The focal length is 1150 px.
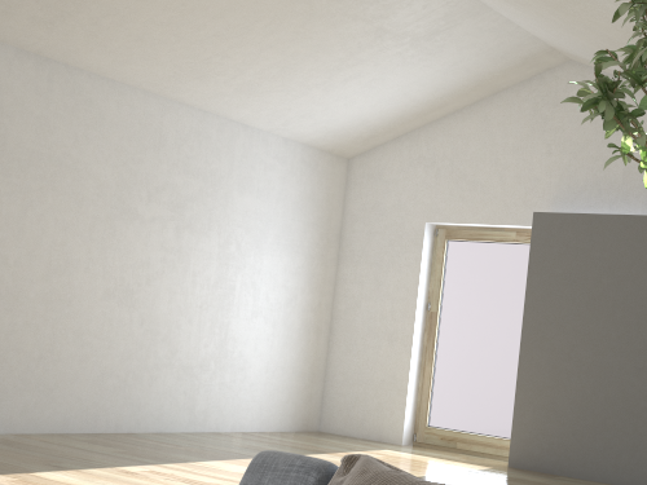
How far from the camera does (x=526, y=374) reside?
9.90 meters

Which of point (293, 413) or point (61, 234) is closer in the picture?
point (61, 234)

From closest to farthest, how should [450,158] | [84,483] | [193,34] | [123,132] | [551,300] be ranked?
[84,483] < [193,34] < [123,132] < [551,300] < [450,158]

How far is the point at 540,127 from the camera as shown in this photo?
1049 cm

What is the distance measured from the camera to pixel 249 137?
34.2 ft

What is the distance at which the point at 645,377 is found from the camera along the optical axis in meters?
9.28

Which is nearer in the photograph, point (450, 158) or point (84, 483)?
point (84, 483)

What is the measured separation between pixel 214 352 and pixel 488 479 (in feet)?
9.09

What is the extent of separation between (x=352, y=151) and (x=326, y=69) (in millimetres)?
2003

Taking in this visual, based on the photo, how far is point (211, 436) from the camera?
980 centimetres

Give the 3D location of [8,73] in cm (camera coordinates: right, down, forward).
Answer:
(-224, -120, 827)

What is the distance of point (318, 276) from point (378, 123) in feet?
5.34

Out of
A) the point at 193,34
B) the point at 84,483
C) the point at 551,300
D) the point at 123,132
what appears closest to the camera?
the point at 84,483

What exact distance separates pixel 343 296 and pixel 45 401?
372 cm

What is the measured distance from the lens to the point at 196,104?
385 inches

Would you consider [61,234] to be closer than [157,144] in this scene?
Yes

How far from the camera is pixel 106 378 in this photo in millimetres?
9144

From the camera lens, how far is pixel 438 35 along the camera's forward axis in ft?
30.9

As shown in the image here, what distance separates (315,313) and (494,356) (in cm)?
185

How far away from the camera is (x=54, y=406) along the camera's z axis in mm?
8728

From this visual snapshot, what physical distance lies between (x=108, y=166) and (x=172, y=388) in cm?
200

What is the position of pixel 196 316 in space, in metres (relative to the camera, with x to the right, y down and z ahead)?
(-1.10, 0.64, 9.95)

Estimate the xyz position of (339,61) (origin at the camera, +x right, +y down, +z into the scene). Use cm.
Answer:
(14, -149, 953)
